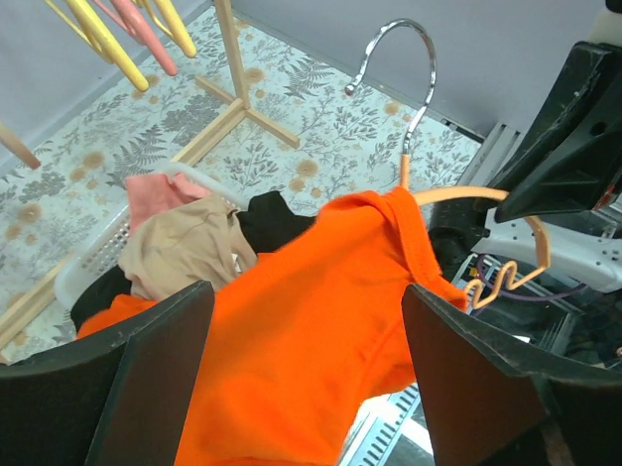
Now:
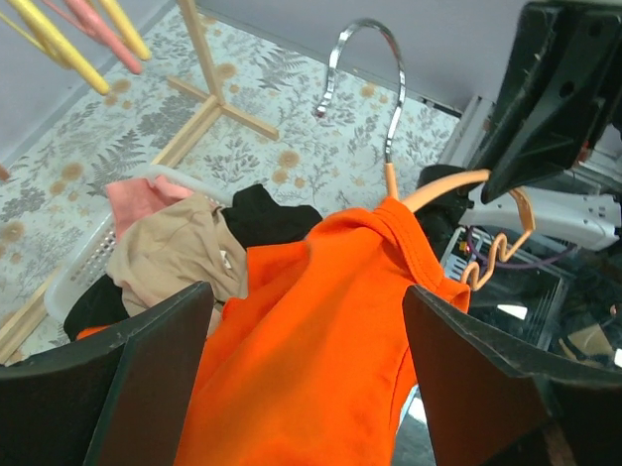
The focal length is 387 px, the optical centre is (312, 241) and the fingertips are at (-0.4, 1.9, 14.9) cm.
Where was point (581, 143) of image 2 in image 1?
[607, 186]
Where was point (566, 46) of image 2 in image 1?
[606, 88]
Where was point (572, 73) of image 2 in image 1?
[606, 115]
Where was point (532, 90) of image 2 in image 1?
[566, 125]
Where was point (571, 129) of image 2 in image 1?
[598, 169]
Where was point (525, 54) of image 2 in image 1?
[565, 89]
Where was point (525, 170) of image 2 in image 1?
[544, 200]
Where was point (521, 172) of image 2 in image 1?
[540, 201]
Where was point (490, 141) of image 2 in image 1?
[514, 165]
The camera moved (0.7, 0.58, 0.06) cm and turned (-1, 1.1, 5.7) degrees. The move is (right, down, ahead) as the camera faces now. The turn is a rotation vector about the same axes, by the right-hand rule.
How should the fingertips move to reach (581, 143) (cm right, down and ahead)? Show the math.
Same point in image 1: (607, 186)
Lens distortion: small
Corrected for the turn = (607, 186) rotated by (1, -1.1, -5.7) degrees = (589, 152)
Parallax in y = 152 - 143 = 9 px, too small to triangulate
Depth by eye ≈ 25.9 cm
Right of the camera ≈ 18.3 cm
Down from the camera ≈ -6.7 cm
From the fingertips = (right, down, depth) - fingertips = (18.3, -6.7, 25.9) - (-0.4, 1.9, 14.9) = (18.7, -8.6, 11.0) cm
Would closing now pinch that exact spot? no
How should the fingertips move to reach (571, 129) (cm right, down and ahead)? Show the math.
Same point in image 1: (598, 169)
Lens distortion: small
Corrected for the turn = (598, 169) rotated by (1, -1.1, -5.7) degrees = (579, 136)
Parallax in x = 579 - 571 = 8 px, too small to triangulate
Depth by eye ≈ 25.6 cm
Right of the camera ≈ 17.4 cm
Down from the camera ≈ -7.5 cm
From the fingertips = (right, down, depth) - fingertips = (17.4, -7.5, 25.6) - (-0.4, 1.9, 14.9) = (17.8, -9.4, 10.7) cm
Would closing now pinch that exact spot? no
